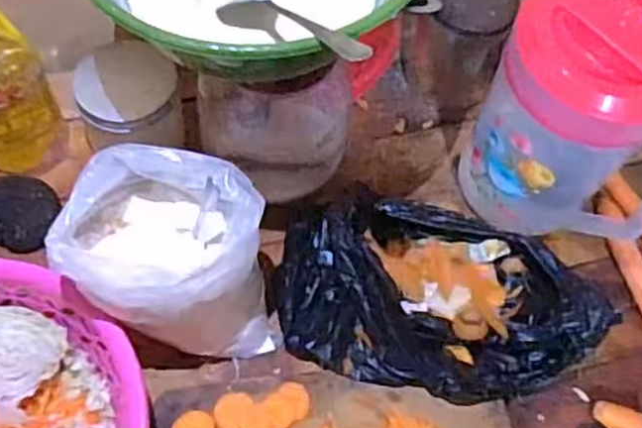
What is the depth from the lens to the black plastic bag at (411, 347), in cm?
59.9
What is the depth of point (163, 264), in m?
0.496
